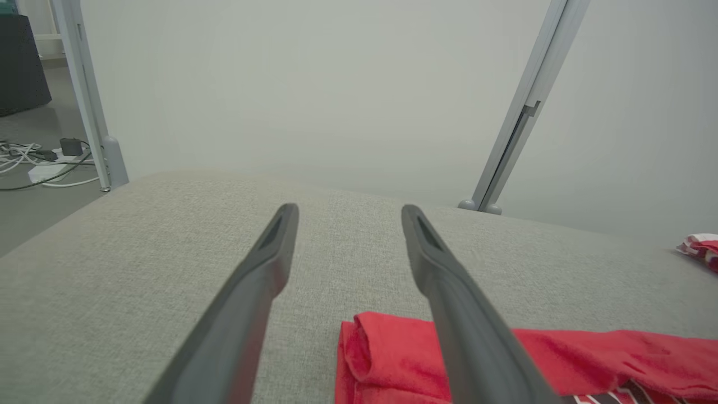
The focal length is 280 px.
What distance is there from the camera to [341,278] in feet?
0.80

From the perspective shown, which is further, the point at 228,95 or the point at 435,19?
the point at 228,95

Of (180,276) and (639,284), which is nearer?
(180,276)

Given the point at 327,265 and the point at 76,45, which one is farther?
the point at 76,45

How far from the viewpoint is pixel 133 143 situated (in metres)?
0.73

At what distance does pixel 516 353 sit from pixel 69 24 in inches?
41.29

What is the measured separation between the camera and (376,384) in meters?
0.16

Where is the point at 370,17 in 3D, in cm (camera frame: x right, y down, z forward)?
(2.0, -35.1, 55.3)

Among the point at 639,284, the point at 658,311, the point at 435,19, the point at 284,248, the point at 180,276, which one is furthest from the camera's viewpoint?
the point at 435,19

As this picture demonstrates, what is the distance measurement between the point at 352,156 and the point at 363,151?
0.107 ft

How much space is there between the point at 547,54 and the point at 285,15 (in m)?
0.55

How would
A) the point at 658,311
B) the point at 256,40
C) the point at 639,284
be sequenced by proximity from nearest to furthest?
1. the point at 658,311
2. the point at 639,284
3. the point at 256,40

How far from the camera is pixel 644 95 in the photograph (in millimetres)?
571

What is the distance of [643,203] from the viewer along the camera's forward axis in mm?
689

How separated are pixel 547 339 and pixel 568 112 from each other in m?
0.59

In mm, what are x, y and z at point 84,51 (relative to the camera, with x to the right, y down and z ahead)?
(-675, -339, 634)

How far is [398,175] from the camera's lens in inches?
28.05

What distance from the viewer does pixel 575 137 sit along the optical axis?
2.060 feet

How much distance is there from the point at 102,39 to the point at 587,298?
1.01 metres

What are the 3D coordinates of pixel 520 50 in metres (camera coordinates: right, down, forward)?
(0.328, -0.287, 0.558)

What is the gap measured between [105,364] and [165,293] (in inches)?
2.25

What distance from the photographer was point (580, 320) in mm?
236

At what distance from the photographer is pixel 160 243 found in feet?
0.84
